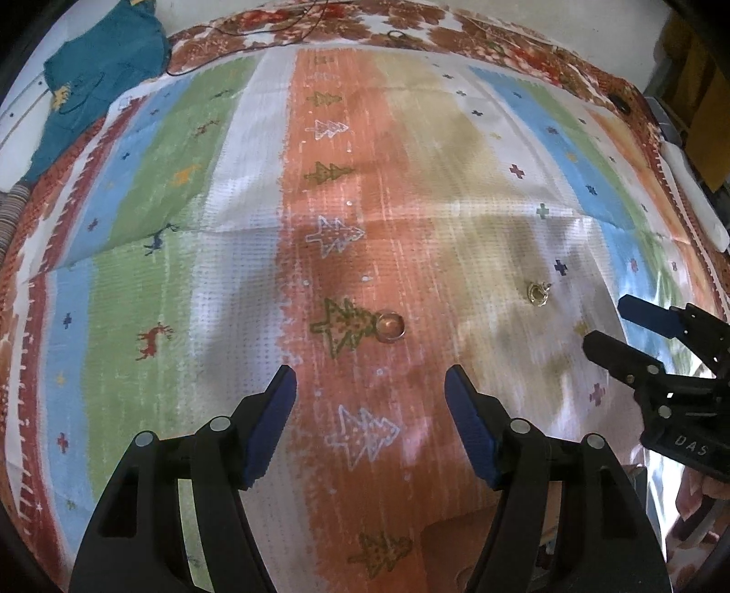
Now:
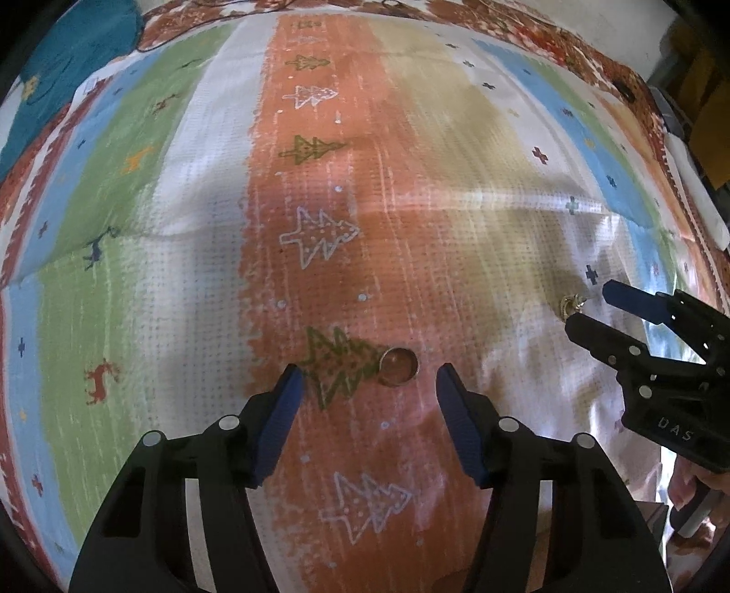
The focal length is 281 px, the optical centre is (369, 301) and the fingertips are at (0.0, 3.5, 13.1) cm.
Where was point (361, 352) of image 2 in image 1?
[363, 317]
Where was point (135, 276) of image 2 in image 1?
[192, 260]
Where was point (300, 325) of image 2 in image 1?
[320, 297]
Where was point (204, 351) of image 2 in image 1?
[246, 314]
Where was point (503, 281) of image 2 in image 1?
[475, 269]
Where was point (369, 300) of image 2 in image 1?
[370, 281]
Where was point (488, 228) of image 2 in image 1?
[464, 231]
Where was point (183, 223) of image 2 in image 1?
[231, 224]
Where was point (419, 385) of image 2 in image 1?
[407, 343]
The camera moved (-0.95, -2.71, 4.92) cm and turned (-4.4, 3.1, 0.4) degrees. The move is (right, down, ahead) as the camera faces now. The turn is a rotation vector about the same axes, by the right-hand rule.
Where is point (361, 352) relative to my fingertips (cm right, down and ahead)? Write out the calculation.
Same point in image 1: (363, 317)
Lens distortion: small
With the camera's turn undone = (363, 317) rotated by (4.4, -3.1, -0.4) degrees = (348, 296)
Disparity in y = 296 - 352 = -56 px
Pixels from centre = 296 - 301 = -5 px
Depth = (focal length · move down - pixels from centre · move ahead) / disparity = (281 · (-2.71) - (-5) · 4.92) / (-56) = (-761.51 - (-24.6)) / (-56) = -736.91 / (-56) = 13.2 cm
Right of the camera = (x - centre x) · depth / focal length = (361 - 369) · 13.2 / 281 = -0.4 cm
Down from the camera = (y - centre y) · depth / focal length = (352 - 301) · 13.2 / 281 = 2.4 cm
Offset = (right, down, depth) - fingertips = (-0.4, 2.4, 13.2) - (0.0, 3.5, 13.1) = (-0.4, -1.1, 0.1) cm
Is that point where the fingertips would close? yes
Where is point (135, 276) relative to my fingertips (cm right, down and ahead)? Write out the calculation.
Same point in image 1: (192, 260)
Lens distortion: significant, but it mostly cancels in the depth
With the camera's turn undone = (192, 260) rotated by (4.4, -3.1, -0.4) degrees = (167, 237)
Disparity in y = 237 - 276 = -39 px
Pixels from centre = 237 - 301 = -64 px
Depth = (focal length · move down - pixels from centre · move ahead) / disparity = (281 · (-2.71) - (-64) · 4.92) / (-39) = (-761.51 - (-314.88)) / (-39) = -446.63 / (-39) = 11.5 cm
Right of the camera ≈ -13.0 cm
Down from the camera ≈ -1.4 cm
Offset = (right, down, depth) - fingertips = (-13.0, -1.4, 11.5) - (0.0, 3.5, 13.1) = (-13.0, -4.9, -1.6) cm
Is that point where the fingertips would close? no
